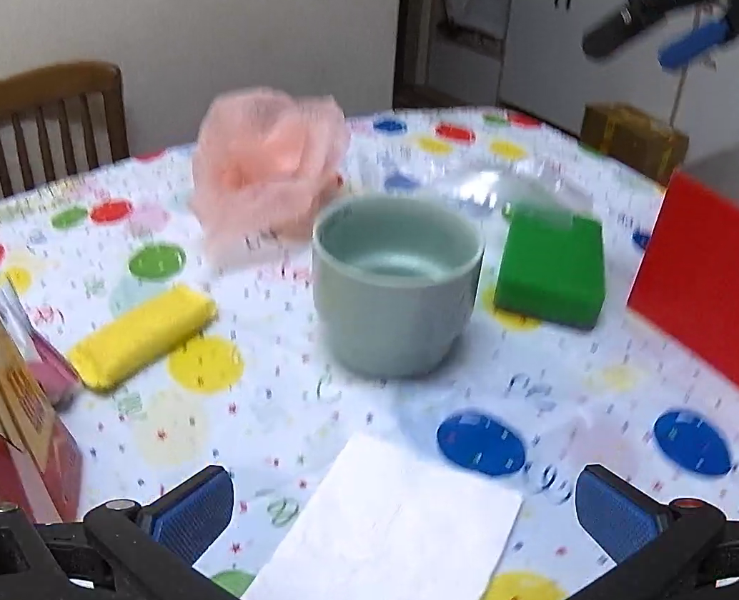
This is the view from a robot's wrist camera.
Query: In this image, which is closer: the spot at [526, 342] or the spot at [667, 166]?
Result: the spot at [526, 342]
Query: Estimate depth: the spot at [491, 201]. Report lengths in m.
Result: 0.42 meters
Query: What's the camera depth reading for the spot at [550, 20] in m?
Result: 2.14 meters
